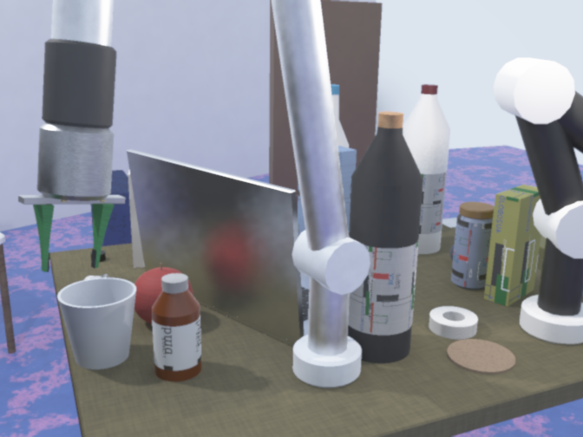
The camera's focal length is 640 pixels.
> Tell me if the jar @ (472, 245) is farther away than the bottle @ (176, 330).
yes
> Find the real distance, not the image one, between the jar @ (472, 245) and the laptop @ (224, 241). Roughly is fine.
approx. 40 cm
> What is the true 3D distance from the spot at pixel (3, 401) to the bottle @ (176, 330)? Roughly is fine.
approx. 167 cm
